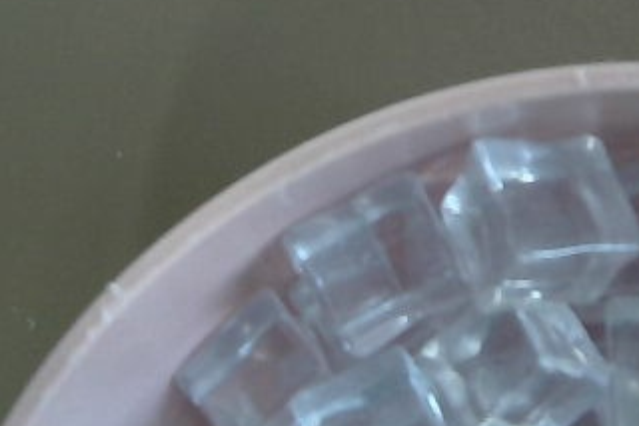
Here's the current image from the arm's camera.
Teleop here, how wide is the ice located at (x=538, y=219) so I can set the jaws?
Probably around 30mm.
